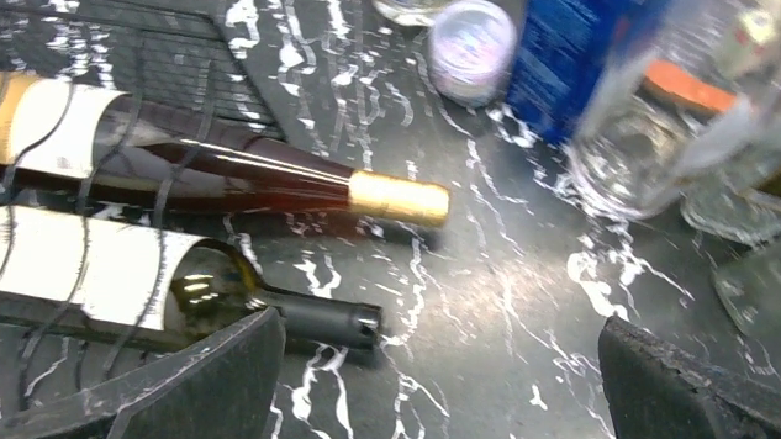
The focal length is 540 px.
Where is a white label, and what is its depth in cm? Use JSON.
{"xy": [61, 157], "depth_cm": 32.1}
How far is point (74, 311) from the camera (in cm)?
29.6
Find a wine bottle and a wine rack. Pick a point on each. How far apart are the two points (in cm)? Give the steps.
Wine bottle: at (210, 290), depth ≈ 30.8 cm
Wine rack: at (53, 31), depth ≈ 43.1 cm
Difference in the image plane ≈ 27.5 cm
Depth difference = 43.1 - 30.8 = 12.3 cm
Straight-line distance = sqrt(difference in the image plane^2 + depth difference^2) = sqrt(27.5^2 + 12.3^2) = 30.1 cm
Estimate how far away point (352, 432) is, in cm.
35.6
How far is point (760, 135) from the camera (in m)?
0.288
